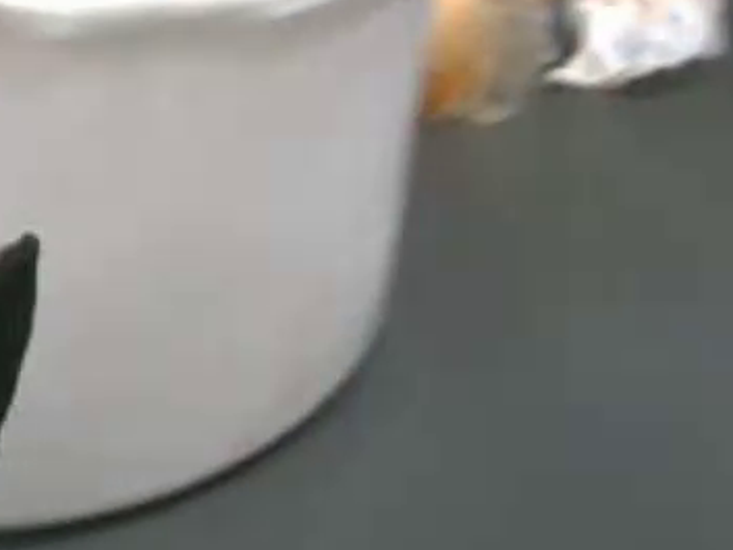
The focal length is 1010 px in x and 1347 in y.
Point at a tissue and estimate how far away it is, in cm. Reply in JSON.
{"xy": [642, 1], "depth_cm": 44.9}
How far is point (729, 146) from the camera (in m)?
0.395
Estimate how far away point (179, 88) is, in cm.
18.3
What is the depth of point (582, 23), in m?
0.452
